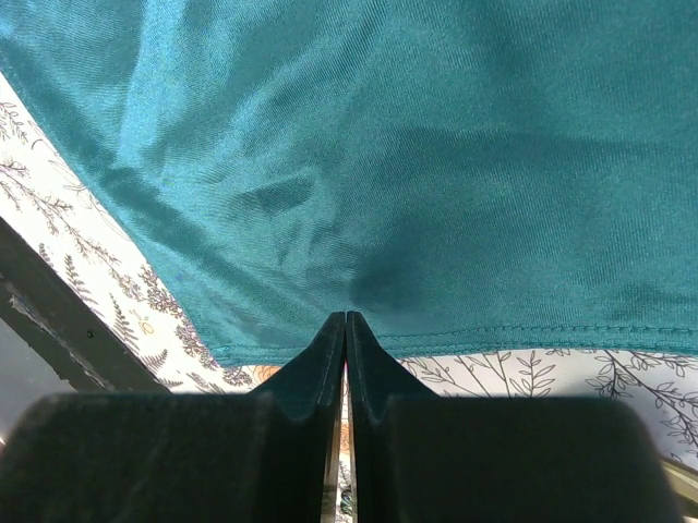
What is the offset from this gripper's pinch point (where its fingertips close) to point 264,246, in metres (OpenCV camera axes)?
(-0.031, -0.027, 0.014)

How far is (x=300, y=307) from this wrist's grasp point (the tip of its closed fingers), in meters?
0.03

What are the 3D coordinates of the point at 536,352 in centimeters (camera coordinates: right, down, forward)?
(6.1, 2.8, 14.0)

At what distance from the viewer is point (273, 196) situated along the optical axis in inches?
5.83

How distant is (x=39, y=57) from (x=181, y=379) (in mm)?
178

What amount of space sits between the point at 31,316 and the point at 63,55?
21.8 cm

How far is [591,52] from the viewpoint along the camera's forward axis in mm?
91

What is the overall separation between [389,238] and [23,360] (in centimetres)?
37.7

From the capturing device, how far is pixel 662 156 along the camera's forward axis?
0.10m

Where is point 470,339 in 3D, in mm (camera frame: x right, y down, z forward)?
(42, 25, 148)

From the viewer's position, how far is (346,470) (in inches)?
3.89

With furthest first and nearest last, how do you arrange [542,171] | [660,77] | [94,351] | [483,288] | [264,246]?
[94,351] → [264,246] → [483,288] → [542,171] → [660,77]

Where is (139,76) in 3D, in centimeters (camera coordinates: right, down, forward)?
(-7.1, -6.4, 14.2)

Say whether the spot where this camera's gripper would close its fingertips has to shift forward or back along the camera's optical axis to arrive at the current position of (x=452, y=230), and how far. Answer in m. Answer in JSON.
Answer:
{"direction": "back", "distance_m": 0.021}

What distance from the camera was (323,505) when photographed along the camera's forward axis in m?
0.07

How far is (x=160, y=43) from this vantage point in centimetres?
13.1

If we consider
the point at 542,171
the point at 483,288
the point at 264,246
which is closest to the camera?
the point at 542,171

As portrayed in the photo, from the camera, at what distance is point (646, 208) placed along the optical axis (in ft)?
0.34

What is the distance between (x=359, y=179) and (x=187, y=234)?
0.277 feet

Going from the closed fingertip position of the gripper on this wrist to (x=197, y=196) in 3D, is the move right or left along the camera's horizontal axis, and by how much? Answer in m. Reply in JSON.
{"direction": "left", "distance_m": 0.056}

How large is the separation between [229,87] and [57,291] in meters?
0.21

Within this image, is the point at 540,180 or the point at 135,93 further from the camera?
the point at 135,93

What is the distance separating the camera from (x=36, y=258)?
24.6cm

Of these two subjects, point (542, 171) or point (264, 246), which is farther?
point (264, 246)

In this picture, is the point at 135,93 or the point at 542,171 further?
the point at 135,93

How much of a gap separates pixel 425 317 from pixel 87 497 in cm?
13.0

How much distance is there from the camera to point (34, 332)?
1.027ft
